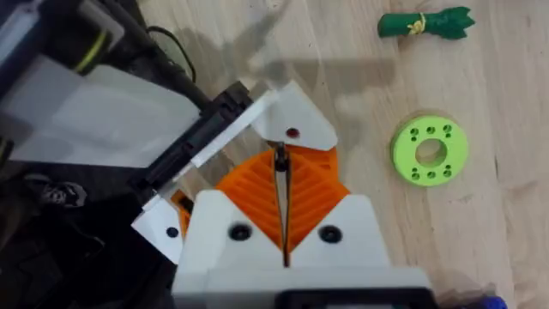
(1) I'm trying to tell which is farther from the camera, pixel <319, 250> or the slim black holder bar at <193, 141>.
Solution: It would be the slim black holder bar at <193, 141>.
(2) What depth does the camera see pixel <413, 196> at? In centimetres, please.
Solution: I'd estimate 42.4 cm.
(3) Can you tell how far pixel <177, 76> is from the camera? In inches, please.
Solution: It's roughly 9.0 in from the lens.
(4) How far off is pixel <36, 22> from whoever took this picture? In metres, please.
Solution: Roughly 0.098 m from the viewpoint.
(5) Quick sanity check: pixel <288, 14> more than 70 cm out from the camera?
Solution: no
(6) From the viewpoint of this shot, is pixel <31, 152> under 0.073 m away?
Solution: no
